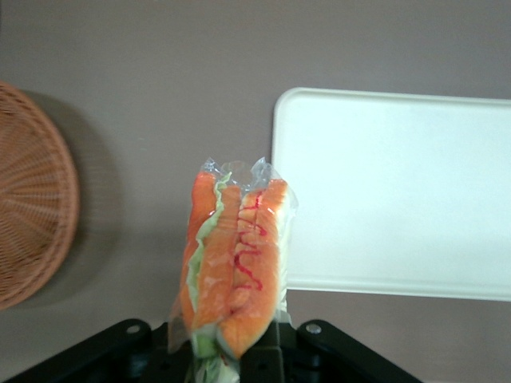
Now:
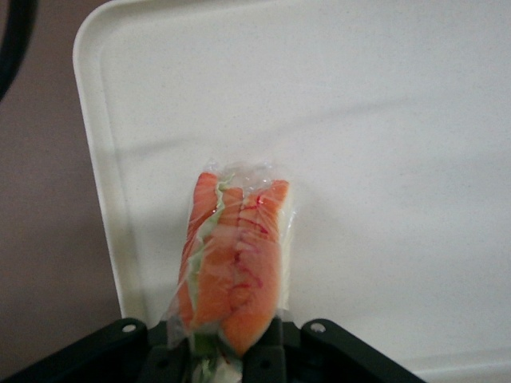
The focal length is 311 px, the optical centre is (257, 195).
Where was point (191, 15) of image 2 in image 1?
[331, 99]
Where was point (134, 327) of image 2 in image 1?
on the gripper
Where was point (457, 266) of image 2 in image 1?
[426, 239]
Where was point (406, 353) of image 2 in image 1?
[394, 277]
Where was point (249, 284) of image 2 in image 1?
moved
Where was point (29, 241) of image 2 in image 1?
hidden
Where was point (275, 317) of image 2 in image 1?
on the gripper
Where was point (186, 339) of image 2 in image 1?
on the gripper
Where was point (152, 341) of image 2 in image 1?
on the gripper
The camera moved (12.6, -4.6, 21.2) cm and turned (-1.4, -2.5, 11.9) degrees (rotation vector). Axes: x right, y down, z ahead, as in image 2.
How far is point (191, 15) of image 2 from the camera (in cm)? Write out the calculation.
In image 1: (331, 99)
Lens distortion: small
Corrected for the turn = (331, 99) rotated by (1.4, 2.5, -11.9) degrees = (323, 75)
Parallax in x = 323 − 191 = 132 px
Pixels from centre = 323 − 257 = 66 px
Depth = (focal length × move right − pixels from centre × move ahead) / parallax = (311 × 12.6 − 66 × 21.2) / 132 = (3918.6 − 1399.2) / 132 = 2519.4 / 132 = 19.1 cm
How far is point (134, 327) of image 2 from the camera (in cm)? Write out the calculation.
In image 1: it moves with the camera, so can't triangulate
Depth by eye ≈ 11.1 cm
